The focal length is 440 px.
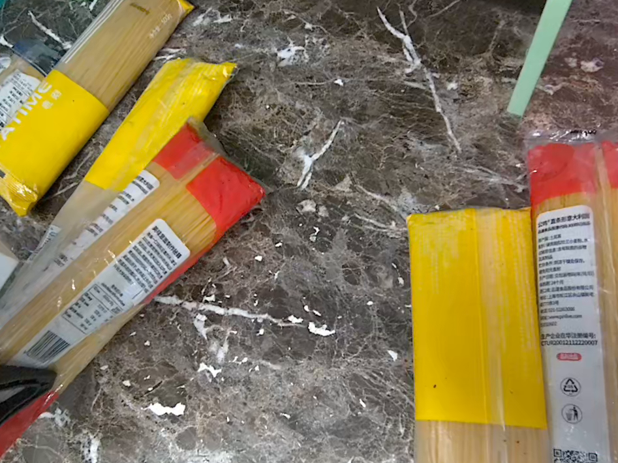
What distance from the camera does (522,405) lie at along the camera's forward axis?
26.5cm

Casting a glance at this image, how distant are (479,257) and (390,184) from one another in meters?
0.100

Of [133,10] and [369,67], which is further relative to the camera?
[133,10]

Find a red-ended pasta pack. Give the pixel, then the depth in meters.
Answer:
(111, 276), 0.308 meters

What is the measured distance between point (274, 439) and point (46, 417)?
0.198 metres

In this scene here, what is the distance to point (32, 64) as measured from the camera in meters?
0.479

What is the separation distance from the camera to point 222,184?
33.7 centimetres

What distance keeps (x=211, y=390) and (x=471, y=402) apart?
0.191 m

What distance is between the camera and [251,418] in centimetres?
32.0

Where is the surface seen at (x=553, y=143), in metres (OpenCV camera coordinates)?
(0.182, -0.060, 0.343)

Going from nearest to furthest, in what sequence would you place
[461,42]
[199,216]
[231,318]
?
1. [199,216]
2. [231,318]
3. [461,42]

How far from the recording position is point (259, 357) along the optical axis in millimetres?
337

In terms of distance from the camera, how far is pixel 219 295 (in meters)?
0.364

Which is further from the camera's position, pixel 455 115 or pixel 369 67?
pixel 369 67

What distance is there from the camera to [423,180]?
373mm

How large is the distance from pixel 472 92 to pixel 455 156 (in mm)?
62

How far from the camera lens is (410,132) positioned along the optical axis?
1.290 feet

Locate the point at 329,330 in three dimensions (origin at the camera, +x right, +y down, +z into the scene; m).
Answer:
(0.016, 0.073, 0.336)
